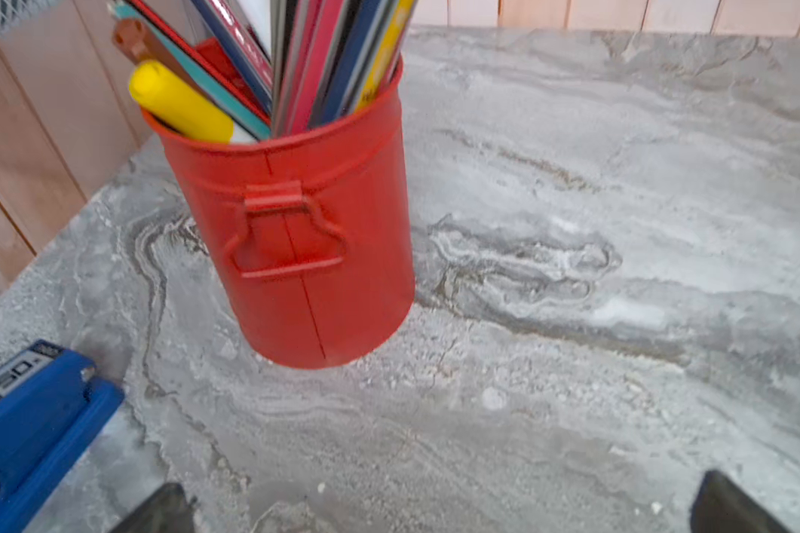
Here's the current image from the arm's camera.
Query: In the hand cam, gripper up or down to aim squarely at the red pencil cup?
Result: up
Query: Quick one: lateral offset from the jaws to the red pencil cup (cm)? Just the number. Positive means right.
Result: -4.6
Query: how far do the fingers have to go forward to get to the red pencil cup
(in cm) Just the number.
Result: 8.7
